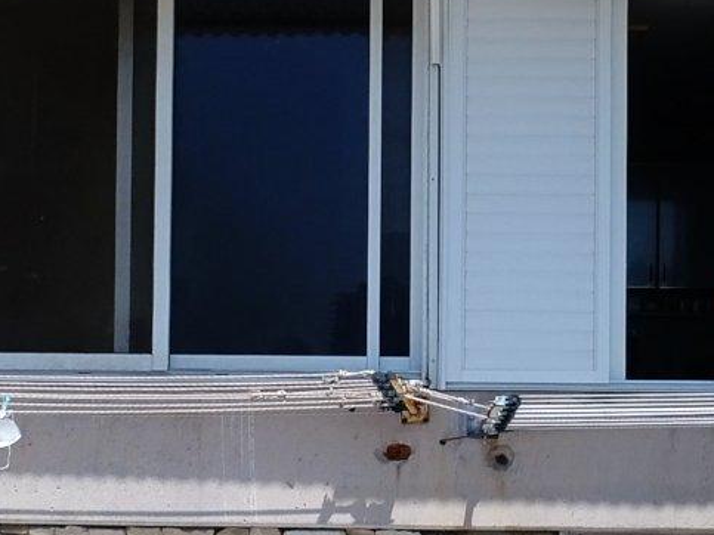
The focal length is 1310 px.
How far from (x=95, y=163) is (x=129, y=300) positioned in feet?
1.99

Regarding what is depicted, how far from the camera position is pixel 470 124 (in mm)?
5124

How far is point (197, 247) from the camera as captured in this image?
218 inches

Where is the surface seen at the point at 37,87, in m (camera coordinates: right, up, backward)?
(-1.36, 0.77, -5.74)

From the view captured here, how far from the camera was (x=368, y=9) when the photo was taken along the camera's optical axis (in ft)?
17.7

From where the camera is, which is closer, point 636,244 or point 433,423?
point 433,423

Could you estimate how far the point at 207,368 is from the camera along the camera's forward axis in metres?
5.46

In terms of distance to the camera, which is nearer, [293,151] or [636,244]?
[293,151]

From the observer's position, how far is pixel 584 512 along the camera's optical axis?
5.11 meters

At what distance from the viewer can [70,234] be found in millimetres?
5680

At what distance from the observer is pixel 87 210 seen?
566 centimetres

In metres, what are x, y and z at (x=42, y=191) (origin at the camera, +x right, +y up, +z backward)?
(-1.33, 0.32, -5.70)

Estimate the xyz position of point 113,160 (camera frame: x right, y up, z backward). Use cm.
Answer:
(-102, 45, -564)

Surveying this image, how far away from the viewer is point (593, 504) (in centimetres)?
510

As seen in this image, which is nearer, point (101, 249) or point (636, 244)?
point (101, 249)

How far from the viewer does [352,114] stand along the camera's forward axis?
5.45 m

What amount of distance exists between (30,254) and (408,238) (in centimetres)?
163

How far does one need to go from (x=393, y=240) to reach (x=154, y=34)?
1333 millimetres

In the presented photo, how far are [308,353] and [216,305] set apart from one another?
44 centimetres

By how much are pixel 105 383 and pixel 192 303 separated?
19.1 inches

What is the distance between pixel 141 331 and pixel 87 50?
1218 millimetres
